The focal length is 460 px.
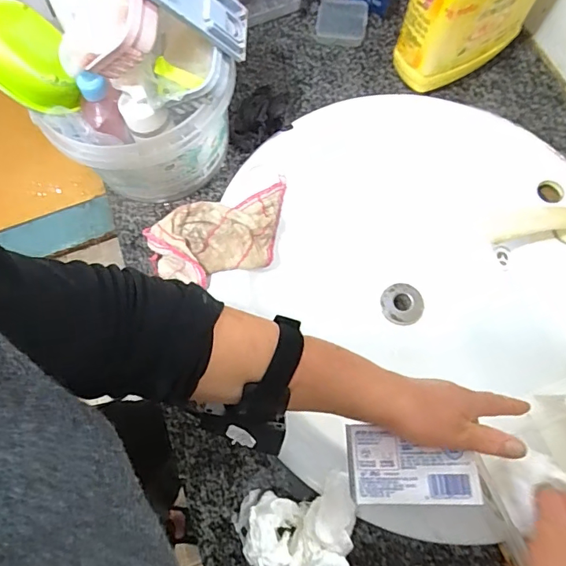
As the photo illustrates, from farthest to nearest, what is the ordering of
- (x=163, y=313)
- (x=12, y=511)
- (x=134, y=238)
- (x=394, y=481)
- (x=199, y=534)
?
(x=134, y=238), (x=199, y=534), (x=394, y=481), (x=163, y=313), (x=12, y=511)

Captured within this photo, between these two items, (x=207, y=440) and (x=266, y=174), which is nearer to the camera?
(x=207, y=440)

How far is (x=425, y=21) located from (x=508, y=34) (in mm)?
126

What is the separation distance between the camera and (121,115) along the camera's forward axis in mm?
450

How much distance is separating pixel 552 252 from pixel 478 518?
29.1 cm

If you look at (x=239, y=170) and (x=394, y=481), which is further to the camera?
(x=239, y=170)

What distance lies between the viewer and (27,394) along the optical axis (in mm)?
210

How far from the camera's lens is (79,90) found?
0.427 metres

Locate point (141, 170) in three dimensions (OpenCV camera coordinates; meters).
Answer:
(-0.150, -0.119, 0.463)

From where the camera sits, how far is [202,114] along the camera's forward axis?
426mm

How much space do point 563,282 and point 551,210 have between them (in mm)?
88

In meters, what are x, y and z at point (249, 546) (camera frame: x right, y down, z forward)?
(-0.033, 0.235, 0.428)

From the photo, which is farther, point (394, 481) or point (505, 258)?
point (505, 258)

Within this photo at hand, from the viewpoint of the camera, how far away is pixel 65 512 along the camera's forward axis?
208 mm

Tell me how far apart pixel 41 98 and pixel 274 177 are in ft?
0.920

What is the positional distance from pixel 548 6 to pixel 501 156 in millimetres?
188

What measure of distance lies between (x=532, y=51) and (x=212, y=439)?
0.621 meters

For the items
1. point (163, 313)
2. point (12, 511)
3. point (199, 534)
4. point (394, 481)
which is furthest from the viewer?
point (199, 534)

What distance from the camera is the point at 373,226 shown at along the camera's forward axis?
0.655m

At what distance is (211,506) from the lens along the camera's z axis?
0.470 m

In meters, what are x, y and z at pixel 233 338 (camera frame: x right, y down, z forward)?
(-0.037, 0.038, 0.327)

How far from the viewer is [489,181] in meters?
0.603

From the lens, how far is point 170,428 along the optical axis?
0.489 meters
